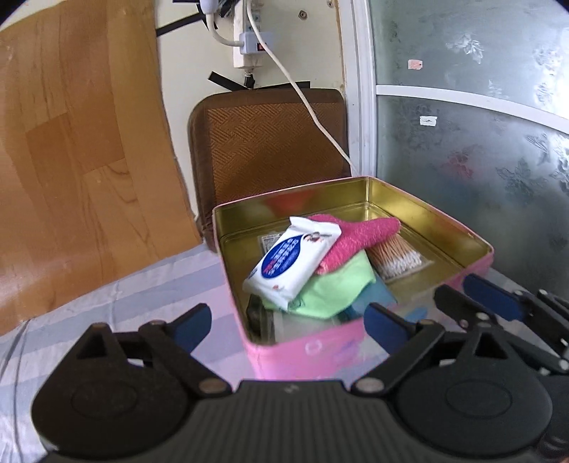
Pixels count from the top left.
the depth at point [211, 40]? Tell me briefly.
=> Roughly 36.7 centimetres from the viewpoint.
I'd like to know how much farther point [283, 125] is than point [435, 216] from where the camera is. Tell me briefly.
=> My estimate is 13.4 centimetres.
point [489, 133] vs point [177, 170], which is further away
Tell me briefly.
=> The farther one is point [177, 170].
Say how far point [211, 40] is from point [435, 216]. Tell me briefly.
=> 49.5 centimetres
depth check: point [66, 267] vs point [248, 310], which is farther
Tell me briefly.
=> That would be point [66, 267].
